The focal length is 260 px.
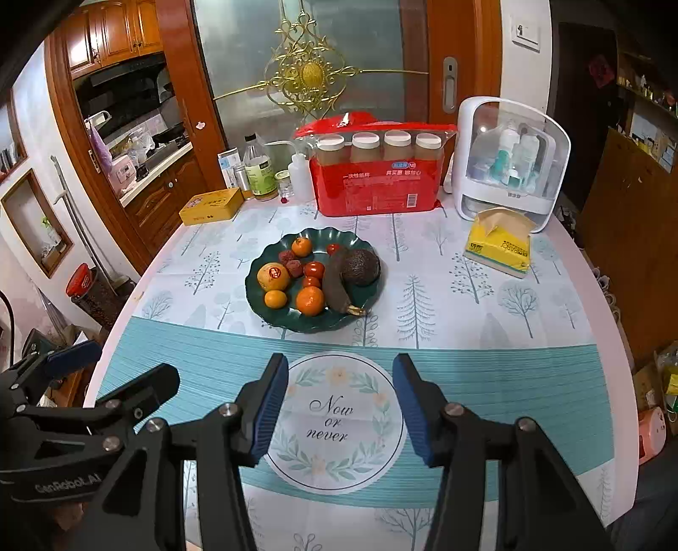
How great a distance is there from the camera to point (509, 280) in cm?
42.2

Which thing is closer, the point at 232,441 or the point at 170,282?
the point at 232,441

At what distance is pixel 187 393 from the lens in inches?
13.52

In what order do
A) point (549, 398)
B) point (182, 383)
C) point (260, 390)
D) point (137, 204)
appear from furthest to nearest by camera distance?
point (137, 204) → point (182, 383) → point (549, 398) → point (260, 390)

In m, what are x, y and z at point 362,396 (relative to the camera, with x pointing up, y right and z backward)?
(-0.140, 0.030, -0.328)

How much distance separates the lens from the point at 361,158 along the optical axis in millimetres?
460

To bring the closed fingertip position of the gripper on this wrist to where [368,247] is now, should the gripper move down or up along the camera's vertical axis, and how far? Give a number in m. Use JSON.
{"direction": "up", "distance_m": 0.118}

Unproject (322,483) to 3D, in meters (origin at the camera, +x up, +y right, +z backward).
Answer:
(-0.236, -0.022, -0.256)

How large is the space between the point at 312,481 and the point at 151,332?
1.380 feet

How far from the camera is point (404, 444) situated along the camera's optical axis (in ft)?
0.918

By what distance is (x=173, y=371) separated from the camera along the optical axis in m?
0.111

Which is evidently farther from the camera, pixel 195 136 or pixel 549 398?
pixel 195 136

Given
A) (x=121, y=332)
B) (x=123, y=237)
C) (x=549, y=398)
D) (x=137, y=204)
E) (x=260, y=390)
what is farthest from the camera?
(x=137, y=204)

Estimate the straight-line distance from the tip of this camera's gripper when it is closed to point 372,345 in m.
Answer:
0.255

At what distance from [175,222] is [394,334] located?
5.443 feet

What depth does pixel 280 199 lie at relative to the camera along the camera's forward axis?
26.51 inches

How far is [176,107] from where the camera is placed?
4.936 ft

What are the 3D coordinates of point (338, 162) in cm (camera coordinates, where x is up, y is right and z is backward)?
(25.3, -0.4, -46.5)

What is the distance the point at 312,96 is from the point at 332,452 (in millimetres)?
759

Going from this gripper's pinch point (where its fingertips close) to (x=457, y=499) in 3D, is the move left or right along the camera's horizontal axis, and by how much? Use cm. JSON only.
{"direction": "right", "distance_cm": 2.7}

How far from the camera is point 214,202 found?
0.630 meters

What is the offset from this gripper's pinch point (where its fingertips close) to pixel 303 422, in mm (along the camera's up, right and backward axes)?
(-137, -50, -182)

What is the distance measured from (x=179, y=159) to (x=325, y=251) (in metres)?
1.592

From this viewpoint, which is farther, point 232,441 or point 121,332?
point 121,332

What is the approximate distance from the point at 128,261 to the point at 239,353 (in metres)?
1.304

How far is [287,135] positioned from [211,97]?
0.893 feet

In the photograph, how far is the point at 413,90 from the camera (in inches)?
19.65
